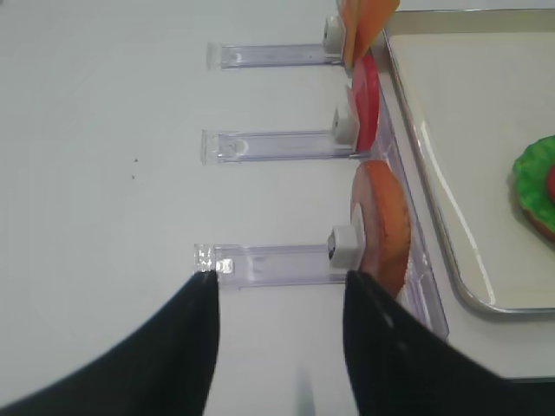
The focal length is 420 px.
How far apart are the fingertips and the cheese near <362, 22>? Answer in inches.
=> 15.2 inches away.
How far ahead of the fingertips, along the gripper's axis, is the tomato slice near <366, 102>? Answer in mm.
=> Estimated 246 millimeters.
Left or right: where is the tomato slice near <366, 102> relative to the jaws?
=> It's right for the tomato slice near <366, 102>.
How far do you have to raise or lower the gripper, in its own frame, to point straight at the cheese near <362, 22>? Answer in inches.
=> You'd move 2.7 inches up.
